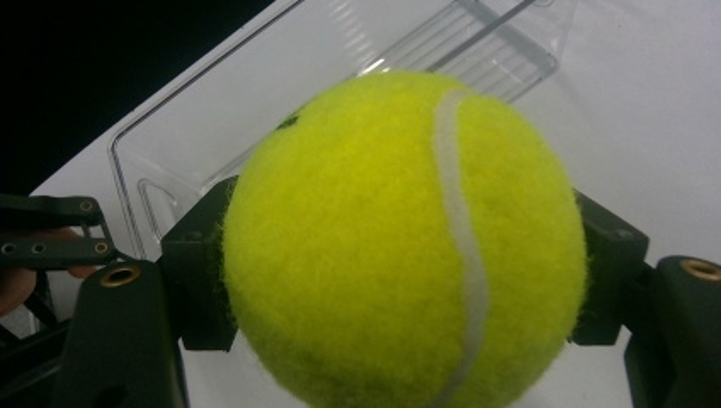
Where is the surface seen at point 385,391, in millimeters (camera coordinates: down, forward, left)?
(29, 57, -4)

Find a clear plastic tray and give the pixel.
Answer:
[340,58]

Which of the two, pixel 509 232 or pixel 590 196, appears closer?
pixel 509 232

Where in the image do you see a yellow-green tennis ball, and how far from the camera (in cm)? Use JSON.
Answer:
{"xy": [400, 243], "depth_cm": 5.4}

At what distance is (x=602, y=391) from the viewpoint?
0.17 meters

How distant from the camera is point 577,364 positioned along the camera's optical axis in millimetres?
172

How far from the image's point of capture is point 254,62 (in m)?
0.23

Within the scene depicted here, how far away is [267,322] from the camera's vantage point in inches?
2.34

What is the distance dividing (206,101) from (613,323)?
0.24 m

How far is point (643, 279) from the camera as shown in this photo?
0.238 ft

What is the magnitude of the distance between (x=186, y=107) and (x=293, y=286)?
0.21 metres

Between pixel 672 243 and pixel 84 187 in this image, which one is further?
pixel 84 187

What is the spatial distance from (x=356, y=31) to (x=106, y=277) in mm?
253

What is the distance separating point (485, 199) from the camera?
56 millimetres

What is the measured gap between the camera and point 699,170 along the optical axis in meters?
0.19

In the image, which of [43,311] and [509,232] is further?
[43,311]

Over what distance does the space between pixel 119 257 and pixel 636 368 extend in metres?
0.22

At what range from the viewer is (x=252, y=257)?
6.1 cm

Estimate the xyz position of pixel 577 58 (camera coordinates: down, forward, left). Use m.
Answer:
(-0.090, 0.228, -0.135)
